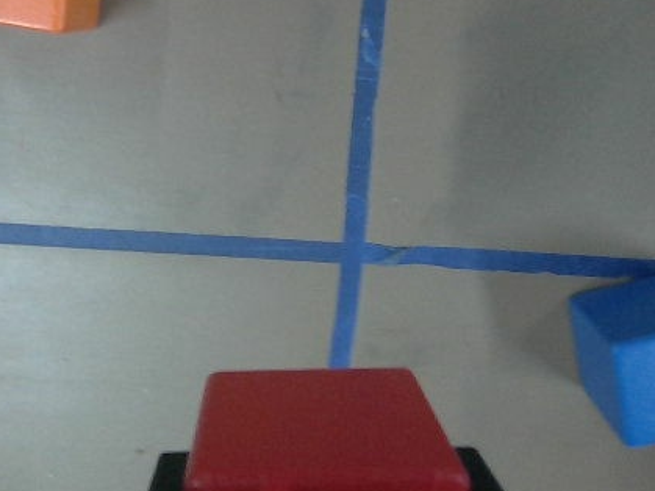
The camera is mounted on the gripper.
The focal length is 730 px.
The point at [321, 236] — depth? approximately 12.8 in
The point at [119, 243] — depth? approximately 12.6 in
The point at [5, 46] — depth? approximately 11.5 in
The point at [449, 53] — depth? approximately 12.0 in
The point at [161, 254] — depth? approximately 12.8 in
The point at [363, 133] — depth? approximately 12.3 in
